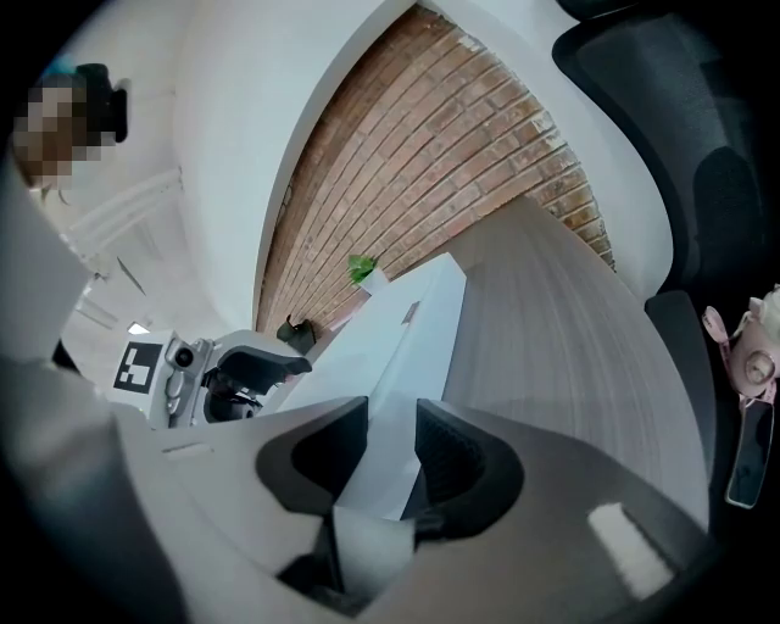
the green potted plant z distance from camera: 0.64 metres
